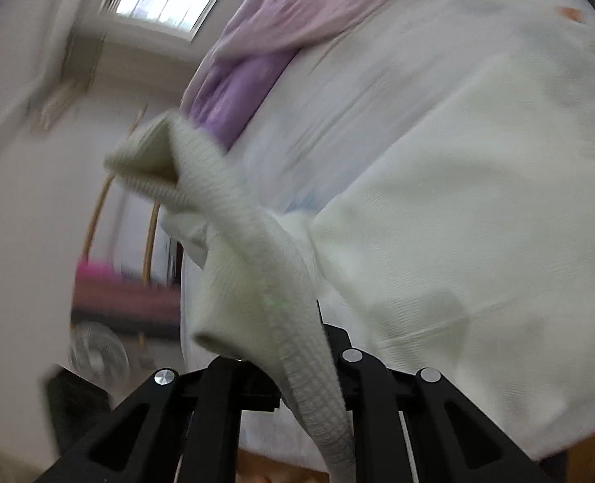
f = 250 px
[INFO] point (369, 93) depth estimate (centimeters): 35.1
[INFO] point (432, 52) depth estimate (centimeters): 25.5
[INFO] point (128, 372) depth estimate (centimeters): 109.4
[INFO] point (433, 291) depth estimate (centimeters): 22.1
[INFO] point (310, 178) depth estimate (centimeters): 43.1
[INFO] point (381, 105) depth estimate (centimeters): 32.8
